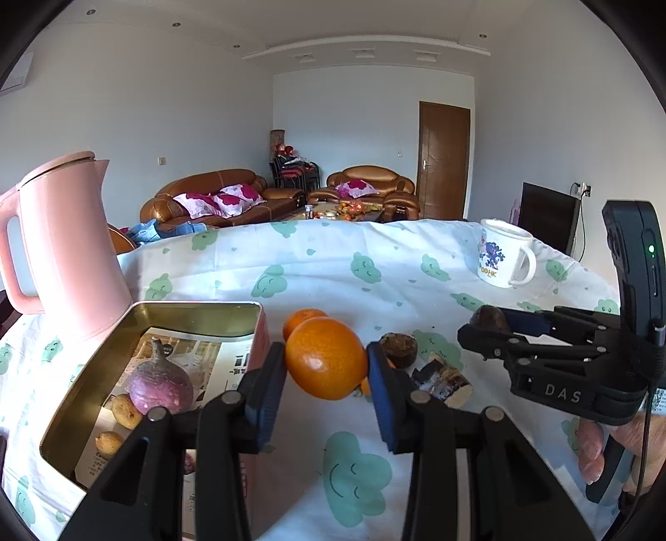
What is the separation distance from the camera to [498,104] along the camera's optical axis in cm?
211.4

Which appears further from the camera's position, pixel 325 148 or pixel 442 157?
pixel 325 148

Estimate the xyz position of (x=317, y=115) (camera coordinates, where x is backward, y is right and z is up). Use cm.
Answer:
(-373.2, -14.8, 294.4)

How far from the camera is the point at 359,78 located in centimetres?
324.2

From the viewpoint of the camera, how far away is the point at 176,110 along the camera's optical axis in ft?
6.73

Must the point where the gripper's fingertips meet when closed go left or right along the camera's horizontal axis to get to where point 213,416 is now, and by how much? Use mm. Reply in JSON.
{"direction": "left", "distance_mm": 34}

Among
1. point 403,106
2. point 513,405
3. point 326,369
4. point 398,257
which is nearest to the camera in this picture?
point 326,369

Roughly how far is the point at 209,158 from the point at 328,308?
3.41 m

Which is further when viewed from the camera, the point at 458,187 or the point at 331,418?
the point at 458,187

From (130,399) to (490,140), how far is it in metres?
4.08

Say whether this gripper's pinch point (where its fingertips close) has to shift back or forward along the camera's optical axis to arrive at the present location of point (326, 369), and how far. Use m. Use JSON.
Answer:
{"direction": "back", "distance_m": 0.030}

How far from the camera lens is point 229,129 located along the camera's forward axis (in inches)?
118.42

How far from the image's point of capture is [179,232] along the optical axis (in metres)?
1.36

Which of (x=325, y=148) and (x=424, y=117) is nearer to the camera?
(x=424, y=117)

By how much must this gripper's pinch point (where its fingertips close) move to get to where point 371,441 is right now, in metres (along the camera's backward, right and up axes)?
(-0.021, 0.032, -0.074)

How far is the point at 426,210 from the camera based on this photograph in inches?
156.75

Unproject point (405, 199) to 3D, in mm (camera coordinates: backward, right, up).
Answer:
(-3138, 1060, 1134)

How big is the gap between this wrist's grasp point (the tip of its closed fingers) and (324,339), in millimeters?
27

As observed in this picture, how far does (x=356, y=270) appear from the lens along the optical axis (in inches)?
15.31

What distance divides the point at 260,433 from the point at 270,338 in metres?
0.19

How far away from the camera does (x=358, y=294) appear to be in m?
0.33

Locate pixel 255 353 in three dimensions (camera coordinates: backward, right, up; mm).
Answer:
(-175, -51, -50)

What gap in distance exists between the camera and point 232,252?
368 millimetres

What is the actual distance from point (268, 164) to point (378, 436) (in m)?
4.70

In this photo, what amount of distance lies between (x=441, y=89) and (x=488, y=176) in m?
1.73

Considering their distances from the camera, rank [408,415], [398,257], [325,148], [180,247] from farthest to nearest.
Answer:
[325,148] > [398,257] > [180,247] > [408,415]

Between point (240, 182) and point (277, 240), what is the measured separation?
317.4 cm
